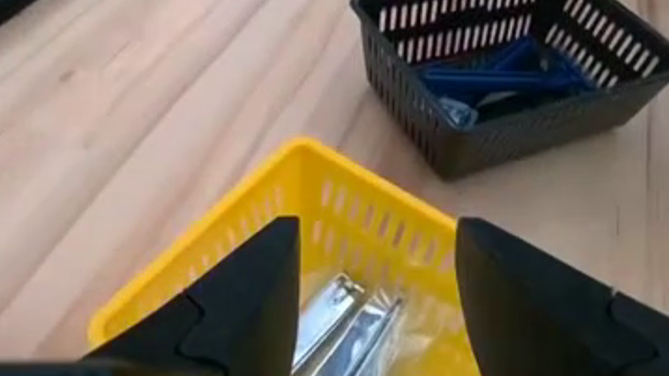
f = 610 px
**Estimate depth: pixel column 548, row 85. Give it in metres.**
roughly 0.357 metres

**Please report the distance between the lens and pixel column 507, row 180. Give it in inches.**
roughly 12.6 inches

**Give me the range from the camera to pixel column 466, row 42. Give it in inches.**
roughly 14.7 inches

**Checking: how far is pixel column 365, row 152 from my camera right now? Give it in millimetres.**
roughly 323 millimetres

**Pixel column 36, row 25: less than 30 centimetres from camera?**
no

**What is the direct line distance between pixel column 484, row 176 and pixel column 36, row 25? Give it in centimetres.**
roughly 28.4 centimetres

